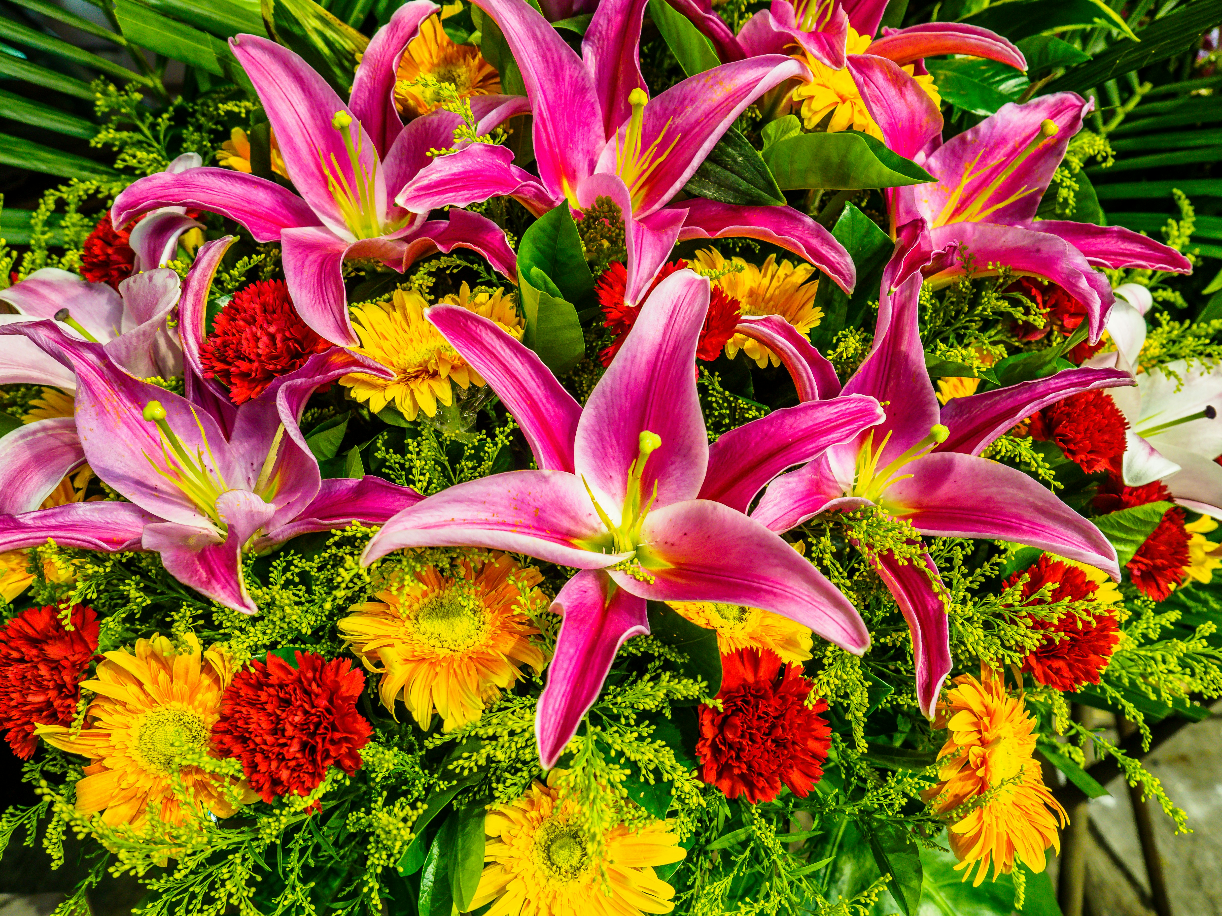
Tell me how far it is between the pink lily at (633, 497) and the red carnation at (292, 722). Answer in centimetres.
Around 15.8 centimetres, point to point.

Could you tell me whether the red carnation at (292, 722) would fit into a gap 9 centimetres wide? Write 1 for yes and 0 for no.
1

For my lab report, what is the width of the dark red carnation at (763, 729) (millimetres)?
I'd put it at 61 millimetres.

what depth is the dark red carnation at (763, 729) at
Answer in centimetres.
Approximately 39.0 centimetres.

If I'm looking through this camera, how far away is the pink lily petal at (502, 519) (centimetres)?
34.5 centimetres, roughly.

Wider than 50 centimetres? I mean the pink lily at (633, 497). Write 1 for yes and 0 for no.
0

